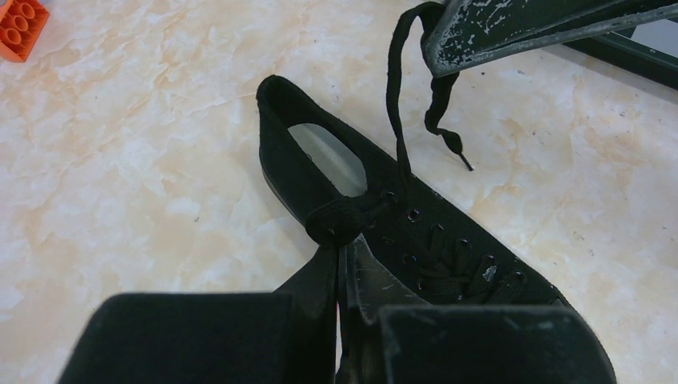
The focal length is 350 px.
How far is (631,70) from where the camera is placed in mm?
282

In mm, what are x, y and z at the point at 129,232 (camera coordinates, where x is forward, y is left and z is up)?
(250, 157, -29)

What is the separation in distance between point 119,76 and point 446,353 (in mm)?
368

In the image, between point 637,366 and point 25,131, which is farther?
point 25,131

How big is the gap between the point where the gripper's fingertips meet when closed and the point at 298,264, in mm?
97

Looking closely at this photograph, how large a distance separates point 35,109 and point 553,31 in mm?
386

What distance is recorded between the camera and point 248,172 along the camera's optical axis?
26.5 cm

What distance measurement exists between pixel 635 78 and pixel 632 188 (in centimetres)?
10.4

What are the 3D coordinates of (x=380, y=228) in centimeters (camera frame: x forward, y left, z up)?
(18.6, -2.0, -1.9)

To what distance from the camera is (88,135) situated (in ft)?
0.933

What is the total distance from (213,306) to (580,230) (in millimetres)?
269

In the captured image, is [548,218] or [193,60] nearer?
[548,218]

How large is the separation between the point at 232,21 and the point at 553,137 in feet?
0.992

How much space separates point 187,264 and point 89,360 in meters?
0.228

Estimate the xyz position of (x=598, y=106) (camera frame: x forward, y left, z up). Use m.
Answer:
(0.275, -0.204, 0.069)

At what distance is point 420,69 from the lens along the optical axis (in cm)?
29.7

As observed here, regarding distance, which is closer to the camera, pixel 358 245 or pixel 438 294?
pixel 358 245

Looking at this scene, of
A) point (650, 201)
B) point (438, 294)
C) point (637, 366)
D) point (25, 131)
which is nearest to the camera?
point (438, 294)

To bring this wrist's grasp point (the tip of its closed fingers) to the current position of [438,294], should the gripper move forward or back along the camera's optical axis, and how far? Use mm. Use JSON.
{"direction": "forward", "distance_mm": 33}

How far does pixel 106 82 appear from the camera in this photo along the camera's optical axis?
0.306 m

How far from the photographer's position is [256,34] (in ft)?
1.052

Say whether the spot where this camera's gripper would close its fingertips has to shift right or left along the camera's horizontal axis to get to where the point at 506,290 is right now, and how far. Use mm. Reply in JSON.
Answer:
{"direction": "right", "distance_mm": 84}

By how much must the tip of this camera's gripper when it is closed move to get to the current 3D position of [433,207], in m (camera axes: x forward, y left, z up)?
(0.049, -0.051, 0.010)

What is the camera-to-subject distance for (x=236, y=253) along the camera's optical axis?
241mm

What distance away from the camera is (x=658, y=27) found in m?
0.277

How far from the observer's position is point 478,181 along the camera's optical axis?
0.834 ft

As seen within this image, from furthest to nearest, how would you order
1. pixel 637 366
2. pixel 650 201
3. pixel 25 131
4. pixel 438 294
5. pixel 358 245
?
1. pixel 25 131
2. pixel 650 201
3. pixel 637 366
4. pixel 438 294
5. pixel 358 245
